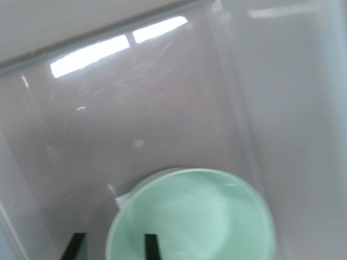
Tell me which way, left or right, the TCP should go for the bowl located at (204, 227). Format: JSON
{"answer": "right"}
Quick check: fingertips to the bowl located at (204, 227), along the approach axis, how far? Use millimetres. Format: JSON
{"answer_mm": 84}
